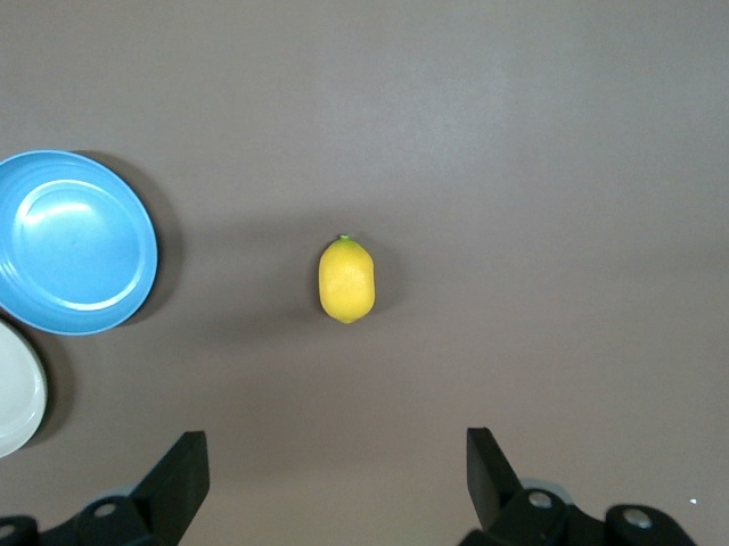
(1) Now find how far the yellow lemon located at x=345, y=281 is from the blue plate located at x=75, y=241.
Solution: 302 millimetres
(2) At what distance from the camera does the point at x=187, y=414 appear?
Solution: 536 millimetres
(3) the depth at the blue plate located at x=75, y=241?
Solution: 477 millimetres
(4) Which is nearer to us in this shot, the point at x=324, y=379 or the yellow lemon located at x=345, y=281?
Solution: the yellow lemon located at x=345, y=281
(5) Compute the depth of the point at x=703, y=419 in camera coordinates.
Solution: 545 millimetres
